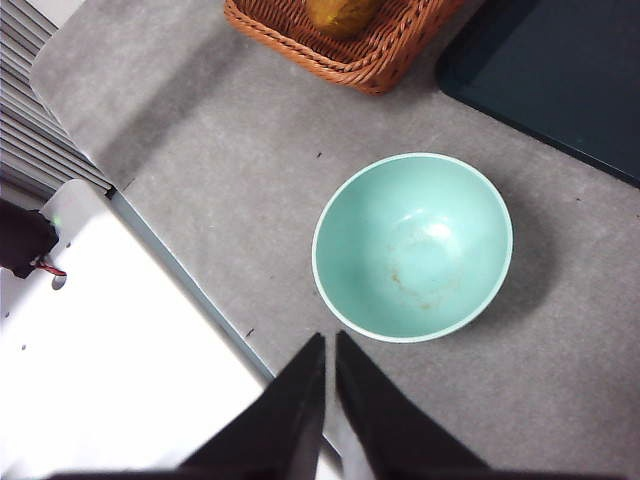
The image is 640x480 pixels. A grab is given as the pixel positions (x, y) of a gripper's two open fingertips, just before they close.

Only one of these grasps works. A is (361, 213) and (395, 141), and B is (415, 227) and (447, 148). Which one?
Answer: B

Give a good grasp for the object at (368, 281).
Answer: [[301, 284], [384, 267]]

